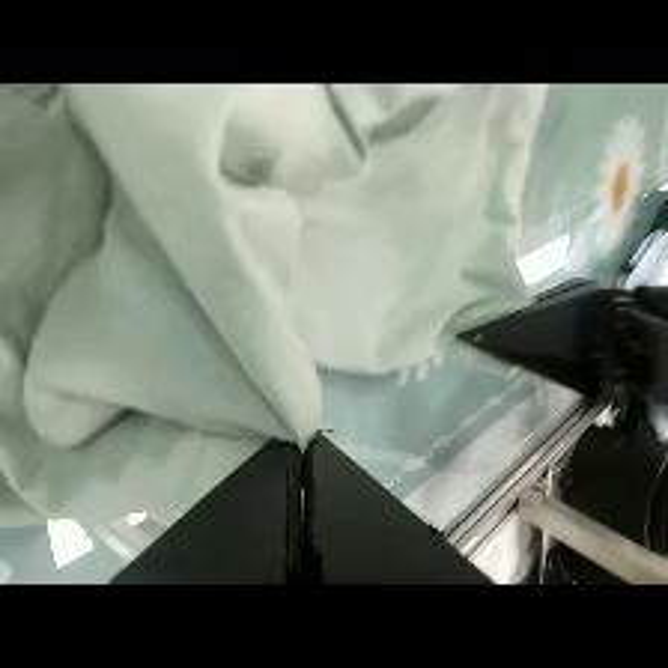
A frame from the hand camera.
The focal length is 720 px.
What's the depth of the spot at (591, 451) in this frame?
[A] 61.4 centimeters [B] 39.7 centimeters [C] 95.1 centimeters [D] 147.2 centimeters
A

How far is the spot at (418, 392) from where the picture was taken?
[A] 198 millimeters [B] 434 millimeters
B

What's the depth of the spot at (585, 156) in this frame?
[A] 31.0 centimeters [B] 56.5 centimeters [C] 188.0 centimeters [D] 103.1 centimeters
B

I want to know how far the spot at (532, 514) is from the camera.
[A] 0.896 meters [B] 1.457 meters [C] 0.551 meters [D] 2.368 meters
C

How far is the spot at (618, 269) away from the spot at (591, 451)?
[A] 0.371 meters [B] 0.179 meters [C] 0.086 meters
B

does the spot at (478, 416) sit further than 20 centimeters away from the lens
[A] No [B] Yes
B

